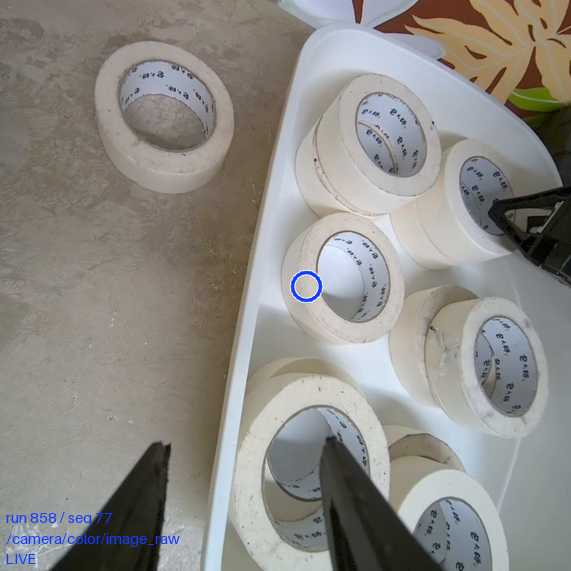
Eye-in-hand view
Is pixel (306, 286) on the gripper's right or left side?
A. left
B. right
B.
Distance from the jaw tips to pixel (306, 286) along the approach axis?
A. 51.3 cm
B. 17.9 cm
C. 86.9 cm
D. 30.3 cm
B.
